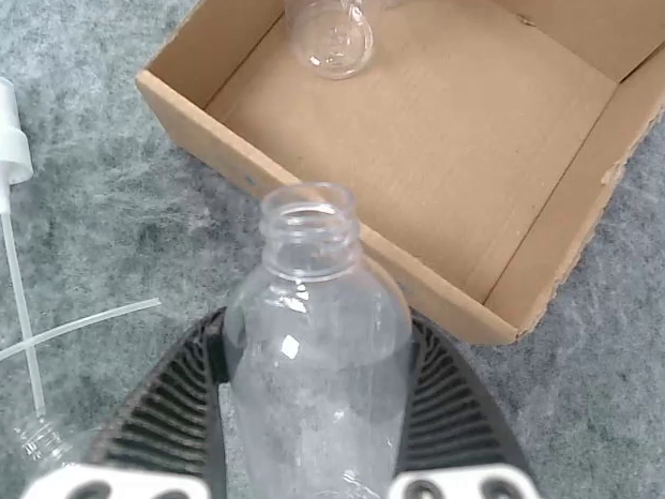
Query: What's the z-distance of the uncapped bottle near column 313, row 259 from the camera in centimetres? Just the number.
Result: 11.1
Query: What's the z-distance of point column 25, row 108 from the camera in centimetres? Just the number.
Result: 22.4
Query: What's the z-distance of point column 304, row 262 from the camera in centimetres? Just the number.
Result: 11.1
